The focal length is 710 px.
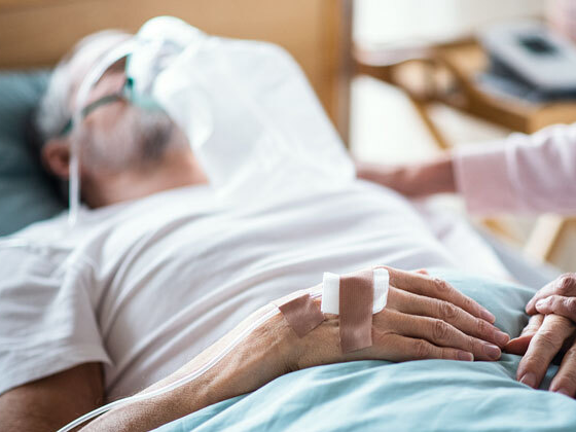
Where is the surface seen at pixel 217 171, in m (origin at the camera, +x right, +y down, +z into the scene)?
(-0.11, -0.07, 1.09)

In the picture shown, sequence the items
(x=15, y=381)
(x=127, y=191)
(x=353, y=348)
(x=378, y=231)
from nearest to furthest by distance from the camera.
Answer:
(x=353, y=348) → (x=15, y=381) → (x=378, y=231) → (x=127, y=191)

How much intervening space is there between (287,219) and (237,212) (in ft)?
0.27

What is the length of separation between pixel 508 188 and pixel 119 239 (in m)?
0.66

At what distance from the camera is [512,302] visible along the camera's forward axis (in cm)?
77

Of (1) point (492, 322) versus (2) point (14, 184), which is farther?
(2) point (14, 184)

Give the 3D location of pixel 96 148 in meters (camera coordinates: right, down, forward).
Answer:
(-0.34, -0.12, 1.25)

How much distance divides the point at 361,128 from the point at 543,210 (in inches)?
45.4

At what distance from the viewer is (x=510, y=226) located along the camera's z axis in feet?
7.51

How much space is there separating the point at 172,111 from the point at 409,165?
0.45 meters

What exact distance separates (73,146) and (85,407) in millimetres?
589

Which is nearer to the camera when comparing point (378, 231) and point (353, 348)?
point (353, 348)

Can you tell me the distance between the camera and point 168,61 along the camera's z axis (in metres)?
1.10

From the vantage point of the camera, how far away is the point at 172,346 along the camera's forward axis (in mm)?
861

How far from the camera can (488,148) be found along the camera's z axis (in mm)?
1246

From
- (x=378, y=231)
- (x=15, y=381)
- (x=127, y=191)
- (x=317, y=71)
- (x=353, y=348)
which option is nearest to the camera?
(x=353, y=348)

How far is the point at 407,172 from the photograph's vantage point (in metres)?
1.29

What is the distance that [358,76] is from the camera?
200 centimetres

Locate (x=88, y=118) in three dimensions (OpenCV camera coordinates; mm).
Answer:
(-343, -168, 1235)

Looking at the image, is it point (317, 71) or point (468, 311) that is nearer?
point (468, 311)

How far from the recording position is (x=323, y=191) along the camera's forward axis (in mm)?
1099

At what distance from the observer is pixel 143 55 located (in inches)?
43.8

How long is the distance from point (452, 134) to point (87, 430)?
6.48ft
